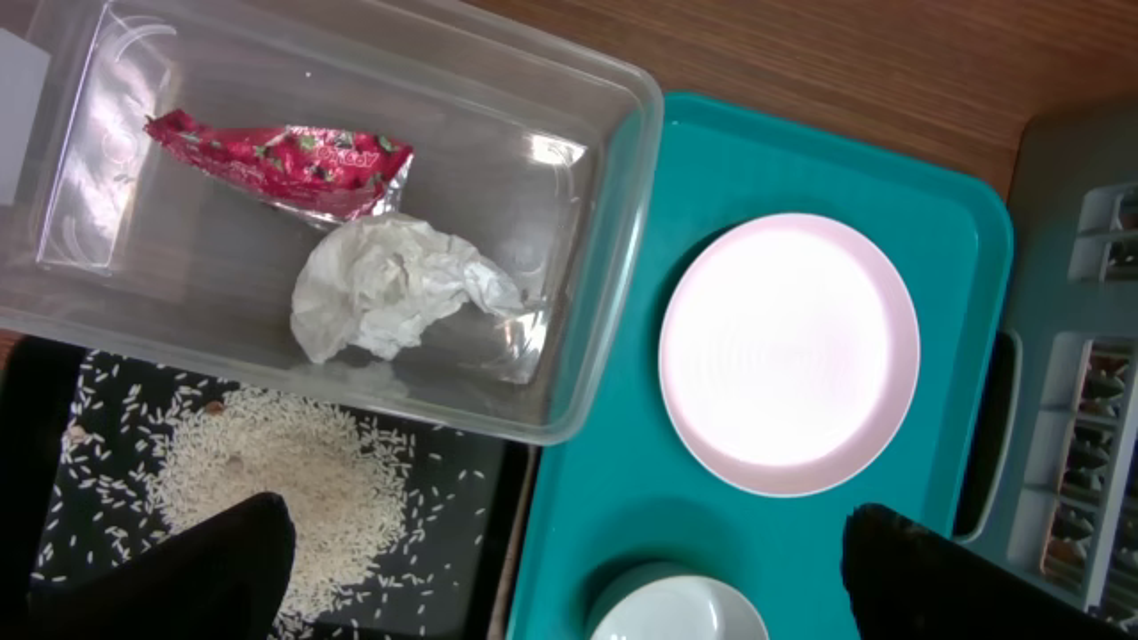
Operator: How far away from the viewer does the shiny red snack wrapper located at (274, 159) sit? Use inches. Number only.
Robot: 12.3
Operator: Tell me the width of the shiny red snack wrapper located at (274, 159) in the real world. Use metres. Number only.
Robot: 0.041
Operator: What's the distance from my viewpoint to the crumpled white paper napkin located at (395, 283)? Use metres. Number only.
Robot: 0.327
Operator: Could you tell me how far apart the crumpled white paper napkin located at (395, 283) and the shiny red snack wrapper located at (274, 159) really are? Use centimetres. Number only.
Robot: 9.2
